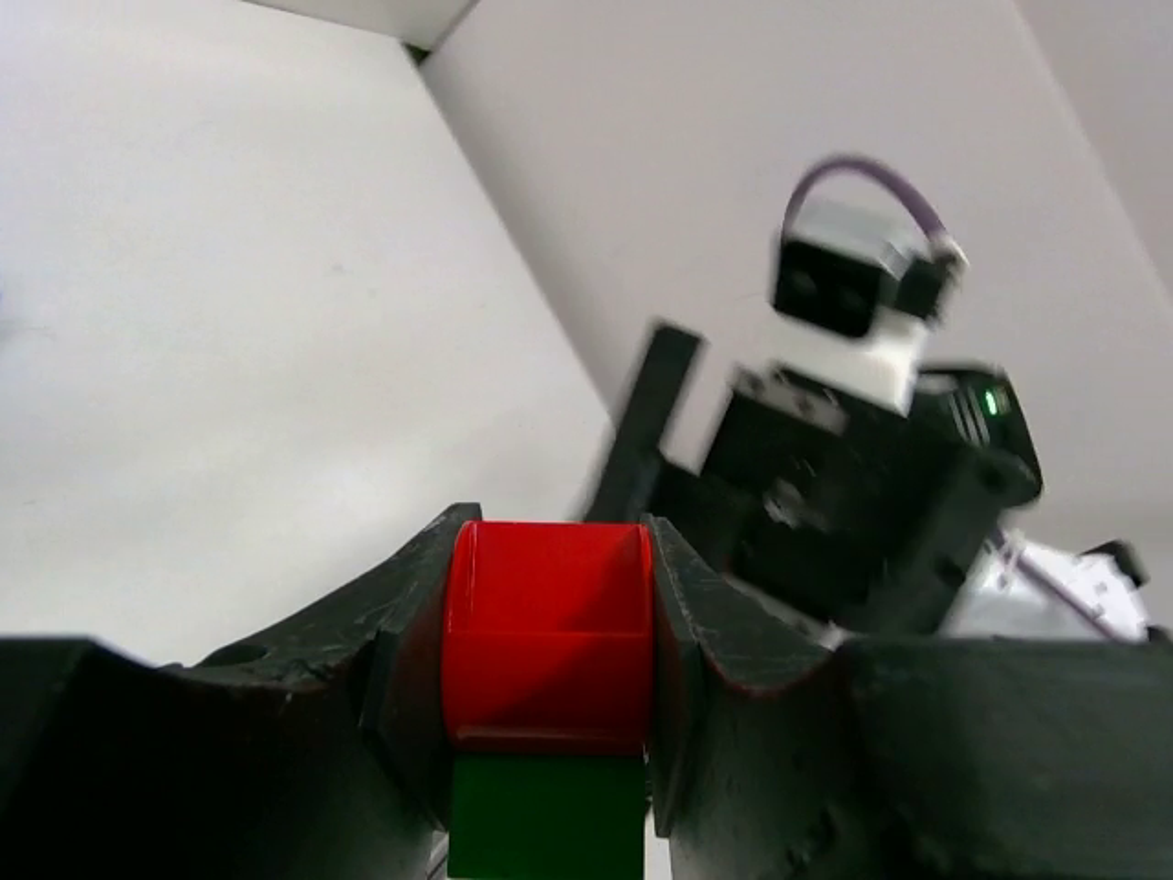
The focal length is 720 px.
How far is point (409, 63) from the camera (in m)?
0.894
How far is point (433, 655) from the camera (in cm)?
10.7
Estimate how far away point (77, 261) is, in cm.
48.7
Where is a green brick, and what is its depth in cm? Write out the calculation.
Location: (532, 816)
Opposite edges: (451, 817), (642, 817)
Size in pixels = 642 - 451 = 191 px
Real size ≈ 2.9 cm
Depth = focal length × real size / size in pixels = 720 × 2.9 / 191 = 10.9 cm
